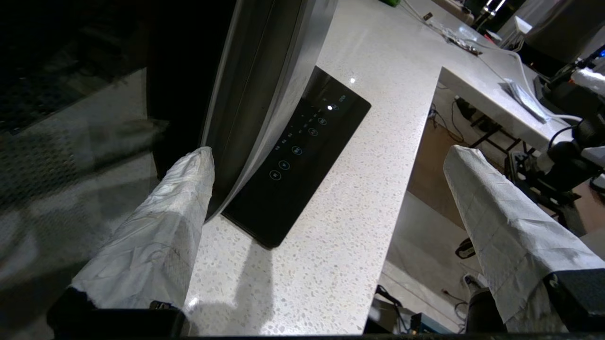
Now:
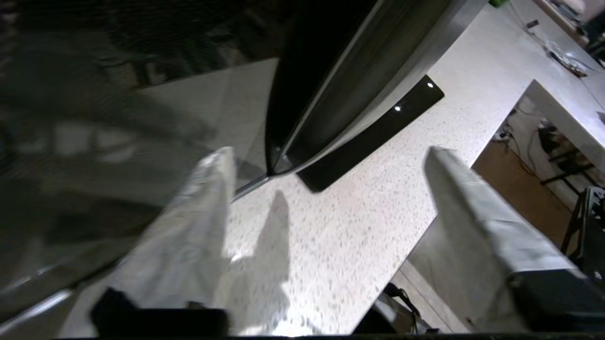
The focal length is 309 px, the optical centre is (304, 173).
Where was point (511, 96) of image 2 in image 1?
[428, 88]
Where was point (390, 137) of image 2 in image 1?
[331, 164]
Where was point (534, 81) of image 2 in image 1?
[443, 68]
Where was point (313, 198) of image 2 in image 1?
[272, 254]
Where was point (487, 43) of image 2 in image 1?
[395, 42]
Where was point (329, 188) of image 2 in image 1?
[286, 238]
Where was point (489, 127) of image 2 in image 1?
[418, 124]
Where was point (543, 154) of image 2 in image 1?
[465, 121]
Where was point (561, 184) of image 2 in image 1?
[486, 144]
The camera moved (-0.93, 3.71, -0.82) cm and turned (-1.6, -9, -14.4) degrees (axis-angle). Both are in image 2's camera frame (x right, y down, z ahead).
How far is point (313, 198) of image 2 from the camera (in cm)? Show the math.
Same point in image 1: (272, 254)
Lens distortion: small
Without the rotation = (272, 254) rotated by (1.6, 9, 14.4) degrees = (302, 240)
Disparity in y = 240 - 198 = 42 px
Pixels from centre = 240 - 173 = 67 px
Depth = (focal length * move down - pixels from centre * move ahead) / disparity = (309 * 3.71 - 67 * (-0.82)) / 42 = (1146.39 - (-54.94)) / 42 = 1201.33 / 42 = 28.6 cm
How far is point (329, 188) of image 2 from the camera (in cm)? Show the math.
Same point in image 1: (286, 238)
Lens distortion: small
Without the rotation = (286, 238) rotated by (1.6, 9, 14.4) degrees = (320, 229)
Disparity in y = 229 - 188 = 41 px
Pixels from centre = 229 - 173 = 56 px
Depth = (focal length * move down - pixels from centre * move ahead) / disparity = (309 * 3.71 - 56 * (-0.82)) / 41 = (1146.39 - (-45.92)) / 41 = 1192.31 / 41 = 29.1 cm
